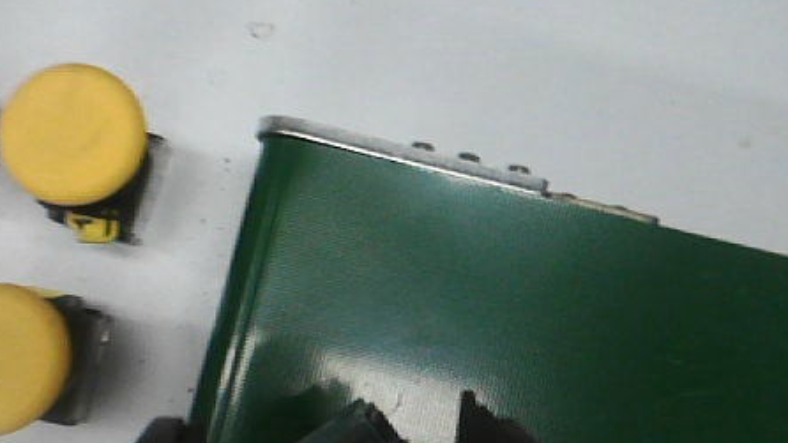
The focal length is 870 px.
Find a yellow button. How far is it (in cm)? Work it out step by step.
Position in the image: (73, 124)
Edge pixels: (22, 185), (125, 82)
Apparent size = sqrt((125 - 22)**2 + (185 - 82)**2) = 146 px
Physical size ~ 3.8 cm
Distance = focal length * physical size / apparent size = 870 * 3.8 / 146 = 22.6 cm
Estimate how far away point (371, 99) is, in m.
0.309
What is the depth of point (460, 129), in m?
0.309
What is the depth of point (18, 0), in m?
0.304
